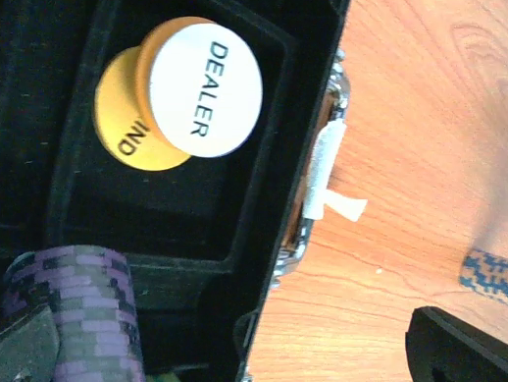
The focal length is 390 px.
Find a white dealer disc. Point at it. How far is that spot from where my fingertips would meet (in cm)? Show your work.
Where the fingertips would meet: pixel (231, 329), depth ≈ 9.5 cm
White dealer disc: pixel (205, 77), depth ≈ 13.7 cm
Forward = object depth - fingertip depth = 13.7 - 9.5 = 4.2 cm
Right of the fingertips ≈ -0.9 cm
Down from the fingertips ≈ -7.5 cm
Distance = √(forward² + right² + down²) = √(4.2² + (-0.9)² + (-7.5)²) = 8.6 cm
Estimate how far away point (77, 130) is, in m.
0.125
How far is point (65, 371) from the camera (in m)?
0.093
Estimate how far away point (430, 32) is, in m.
0.251
